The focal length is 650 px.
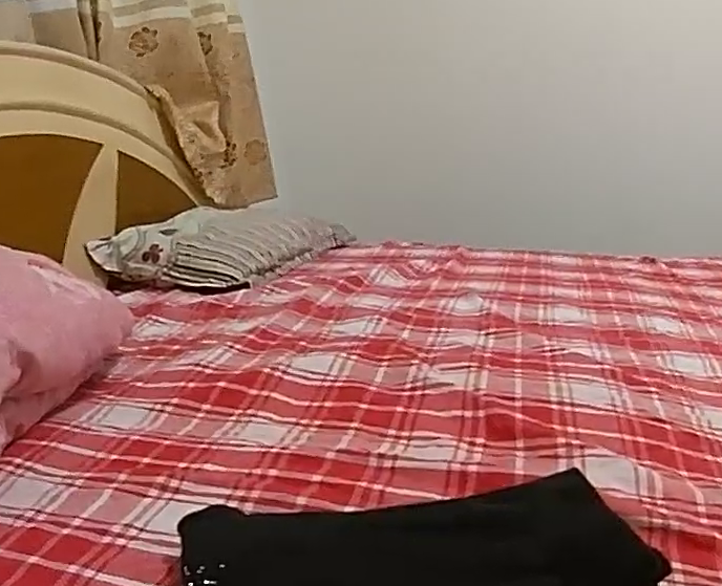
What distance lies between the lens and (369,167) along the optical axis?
2174mm

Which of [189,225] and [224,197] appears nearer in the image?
[189,225]

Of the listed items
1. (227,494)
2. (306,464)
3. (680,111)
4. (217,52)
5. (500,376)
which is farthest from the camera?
(680,111)

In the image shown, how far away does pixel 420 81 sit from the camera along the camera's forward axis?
212.4 centimetres

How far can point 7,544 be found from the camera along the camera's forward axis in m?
0.41

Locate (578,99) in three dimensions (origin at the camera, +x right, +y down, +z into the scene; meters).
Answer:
(0.783, -0.697, 2.102)

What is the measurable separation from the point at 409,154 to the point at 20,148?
136.6 centimetres

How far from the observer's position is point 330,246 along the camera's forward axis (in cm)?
159.9

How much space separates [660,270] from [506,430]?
3.140 ft

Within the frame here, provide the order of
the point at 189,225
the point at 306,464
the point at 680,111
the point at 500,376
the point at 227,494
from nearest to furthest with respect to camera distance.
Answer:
the point at 227,494 < the point at 306,464 < the point at 500,376 < the point at 189,225 < the point at 680,111

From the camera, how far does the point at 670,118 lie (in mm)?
2080

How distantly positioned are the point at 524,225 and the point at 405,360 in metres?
1.52

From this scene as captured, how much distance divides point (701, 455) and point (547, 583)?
0.30 meters

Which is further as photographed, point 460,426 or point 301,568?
point 460,426

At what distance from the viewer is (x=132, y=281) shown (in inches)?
49.27

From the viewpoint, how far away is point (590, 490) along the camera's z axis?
0.41m

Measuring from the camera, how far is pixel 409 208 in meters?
2.19

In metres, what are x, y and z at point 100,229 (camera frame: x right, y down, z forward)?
(-0.538, -0.150, 1.279)

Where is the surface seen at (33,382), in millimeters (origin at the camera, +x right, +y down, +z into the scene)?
(-319, 80, 566)

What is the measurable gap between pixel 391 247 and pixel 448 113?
2.522ft

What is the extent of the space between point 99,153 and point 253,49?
3.323ft

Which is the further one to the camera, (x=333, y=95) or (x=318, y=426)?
(x=333, y=95)

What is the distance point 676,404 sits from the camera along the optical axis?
66.6 centimetres
